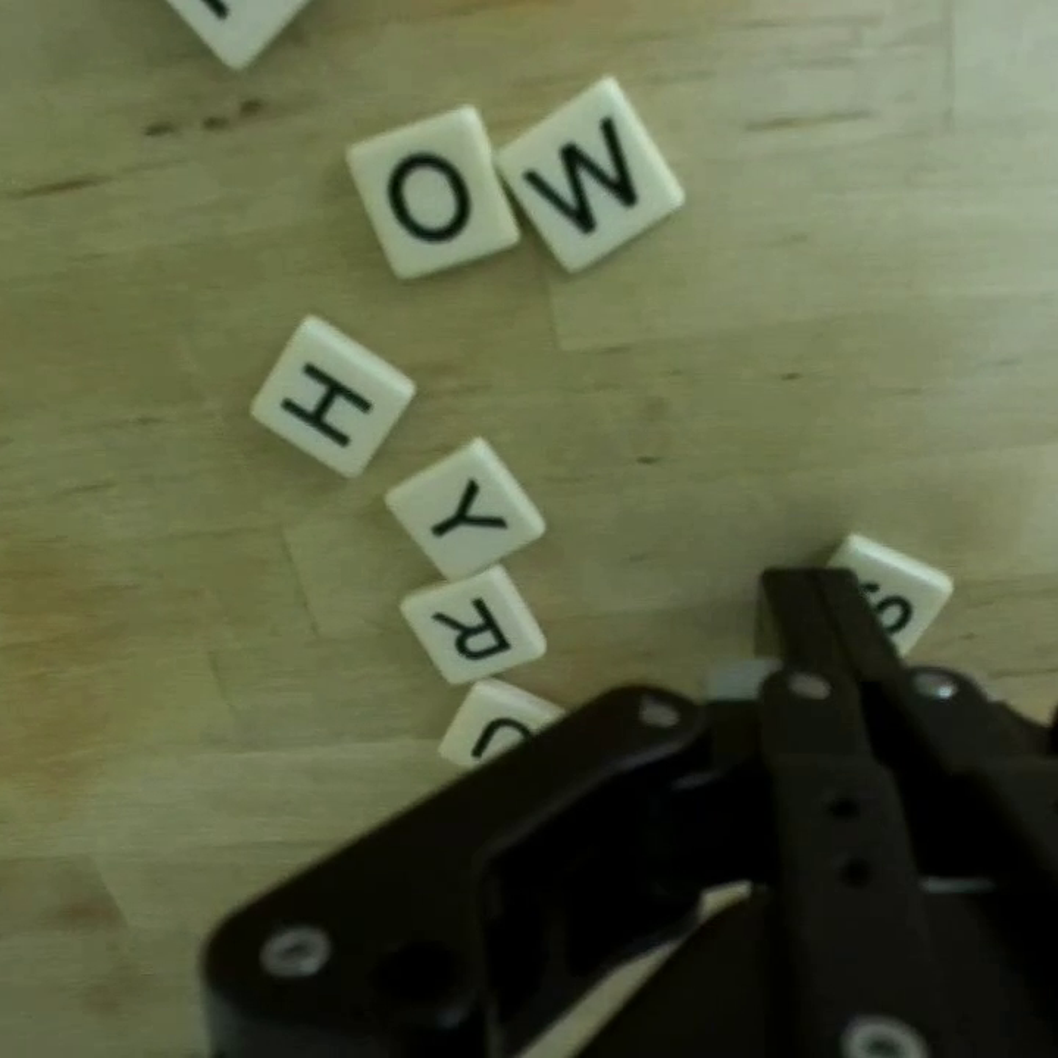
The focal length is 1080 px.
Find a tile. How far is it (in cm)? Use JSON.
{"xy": [582, 166], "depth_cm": 14.1}
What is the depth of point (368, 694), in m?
0.194
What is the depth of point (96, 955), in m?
0.237
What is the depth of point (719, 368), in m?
0.158
